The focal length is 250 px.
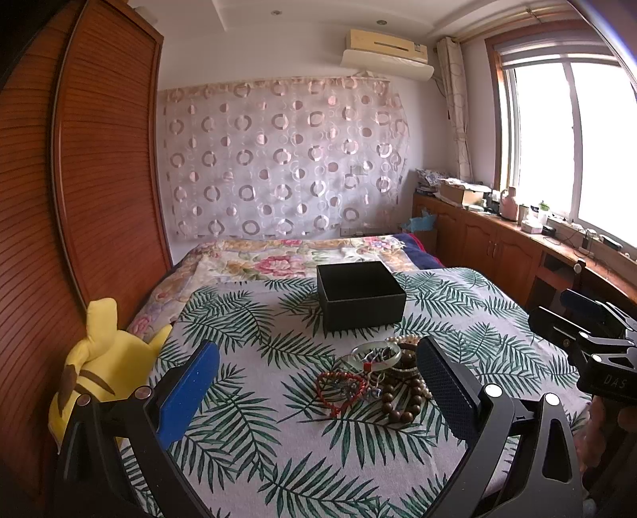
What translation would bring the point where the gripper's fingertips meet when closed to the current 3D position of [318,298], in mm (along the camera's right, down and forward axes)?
(1, 16, 329)

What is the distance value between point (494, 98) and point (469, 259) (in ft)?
4.71

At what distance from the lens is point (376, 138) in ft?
6.43

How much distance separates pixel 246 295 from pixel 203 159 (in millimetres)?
1908

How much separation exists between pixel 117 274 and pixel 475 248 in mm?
2075

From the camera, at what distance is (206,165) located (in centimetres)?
185.4

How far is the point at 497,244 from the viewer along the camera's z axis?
125.8cm

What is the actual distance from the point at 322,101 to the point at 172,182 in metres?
1.53

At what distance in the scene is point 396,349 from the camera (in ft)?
0.99

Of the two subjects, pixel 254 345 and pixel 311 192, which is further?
pixel 311 192

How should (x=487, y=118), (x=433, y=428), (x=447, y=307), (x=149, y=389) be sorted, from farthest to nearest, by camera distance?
(x=487, y=118), (x=447, y=307), (x=433, y=428), (x=149, y=389)

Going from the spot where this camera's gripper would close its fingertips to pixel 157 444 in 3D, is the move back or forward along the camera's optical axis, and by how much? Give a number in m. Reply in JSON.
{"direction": "back", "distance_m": 0.089}

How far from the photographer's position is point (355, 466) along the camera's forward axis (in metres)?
0.18

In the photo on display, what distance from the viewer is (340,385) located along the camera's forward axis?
10.99 inches

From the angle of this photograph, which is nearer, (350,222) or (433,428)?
(433,428)

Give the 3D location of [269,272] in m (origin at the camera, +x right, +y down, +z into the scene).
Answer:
(-0.236, 0.007, 1.185)

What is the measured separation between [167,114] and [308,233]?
5.916 feet

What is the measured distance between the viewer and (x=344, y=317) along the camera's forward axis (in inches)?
14.23

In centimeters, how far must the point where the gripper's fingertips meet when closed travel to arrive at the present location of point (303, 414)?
17.0

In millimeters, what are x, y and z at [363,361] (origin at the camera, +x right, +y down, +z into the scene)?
(59, 116, 300)

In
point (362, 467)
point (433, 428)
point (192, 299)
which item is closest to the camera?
point (362, 467)

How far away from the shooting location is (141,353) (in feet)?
1.60

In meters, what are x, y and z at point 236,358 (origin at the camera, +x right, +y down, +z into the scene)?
(-0.116, 0.124, 0.321)

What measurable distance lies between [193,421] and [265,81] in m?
2.32

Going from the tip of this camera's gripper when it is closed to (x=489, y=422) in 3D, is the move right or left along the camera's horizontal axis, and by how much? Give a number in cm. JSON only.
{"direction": "right", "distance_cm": 4.9}

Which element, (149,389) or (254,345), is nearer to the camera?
(149,389)

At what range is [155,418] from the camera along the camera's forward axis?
56mm
